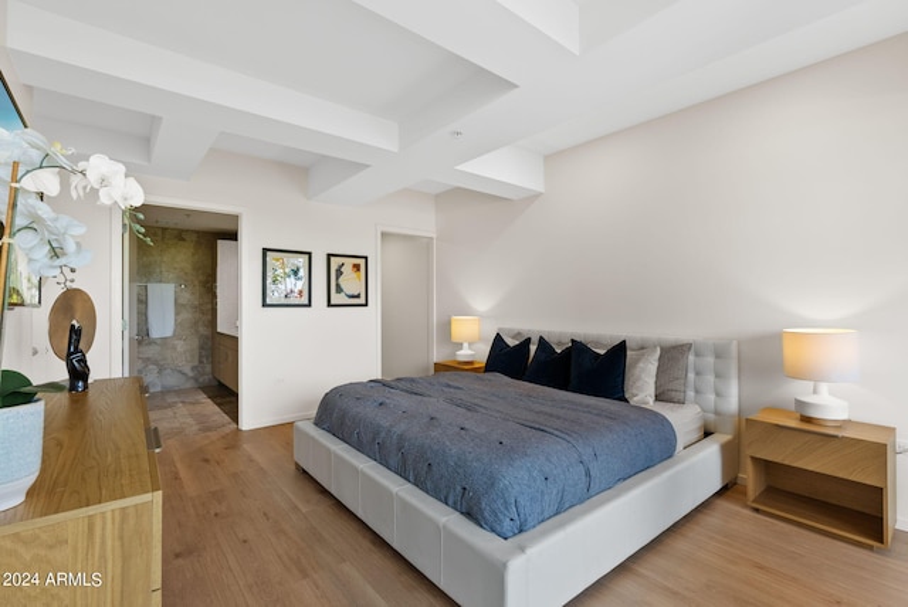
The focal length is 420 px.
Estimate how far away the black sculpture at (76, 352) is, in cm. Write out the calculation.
Opposite edges: (72, 320), (80, 392)
Physical size ≈ 34.7 cm
Size in the image = sqrt((80 - 72)^2 + (392 - 320)^2) = 72 px
Depth = focal length * physical size / size in the image = 420 * 34.7 / 72 = 202.4 cm
